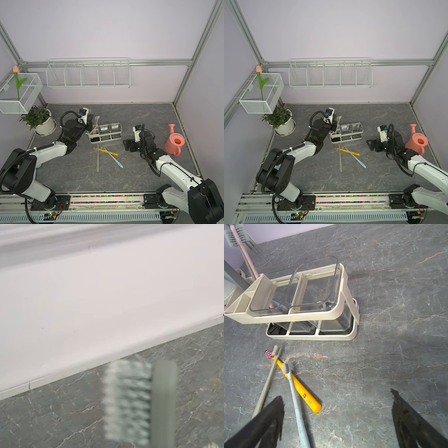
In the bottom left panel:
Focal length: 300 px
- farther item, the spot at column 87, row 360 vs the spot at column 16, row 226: The spot at column 87, row 360.
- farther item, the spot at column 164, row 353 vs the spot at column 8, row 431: The spot at column 164, row 353.
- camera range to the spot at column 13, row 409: 43 cm.
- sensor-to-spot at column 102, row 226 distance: 41 cm.
